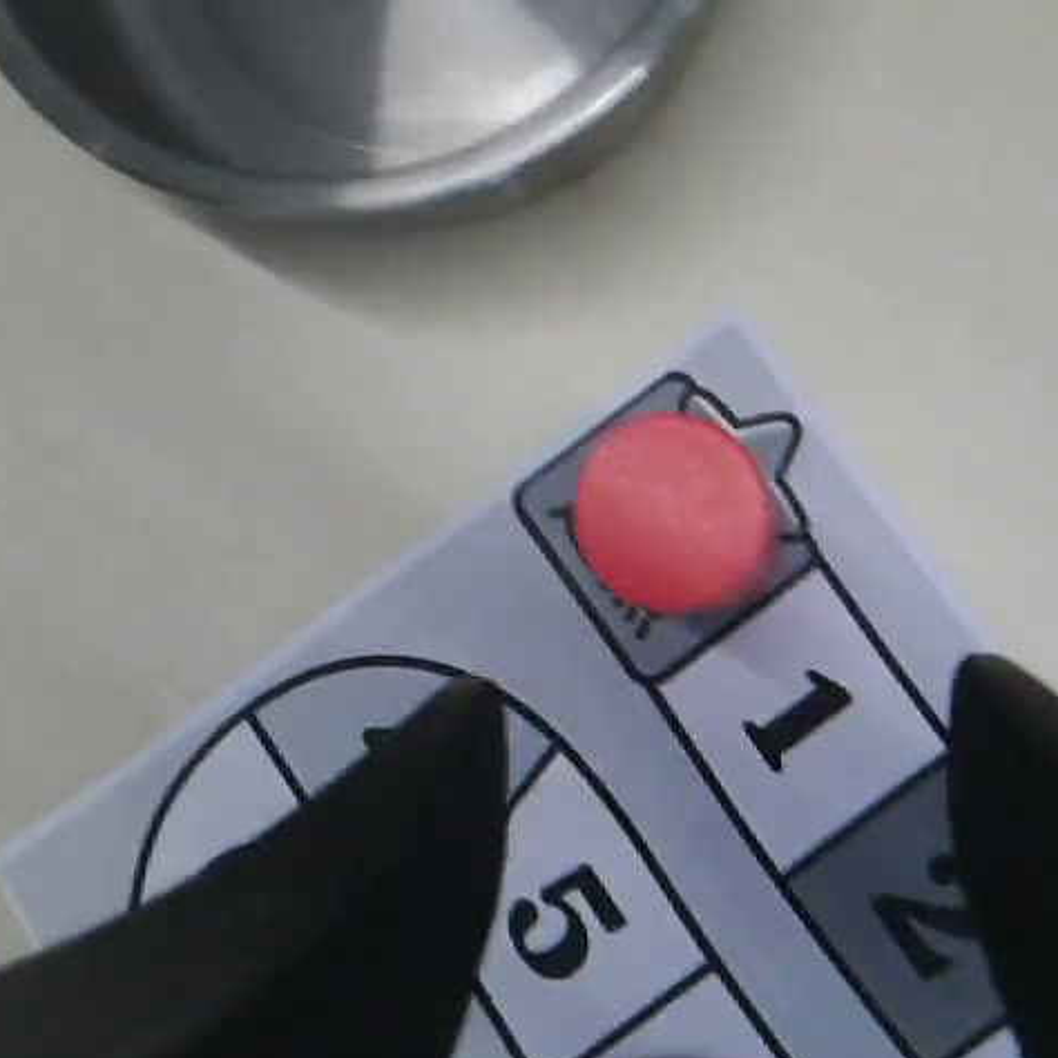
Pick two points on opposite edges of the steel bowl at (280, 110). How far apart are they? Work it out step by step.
Physical size ≈ 12.2 cm
Edges: (39, 110), (648, 110)
Size in pixels = 648 - 39 = 609 px
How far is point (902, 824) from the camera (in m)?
0.23
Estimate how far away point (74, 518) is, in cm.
26.1
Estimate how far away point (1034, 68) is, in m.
0.24
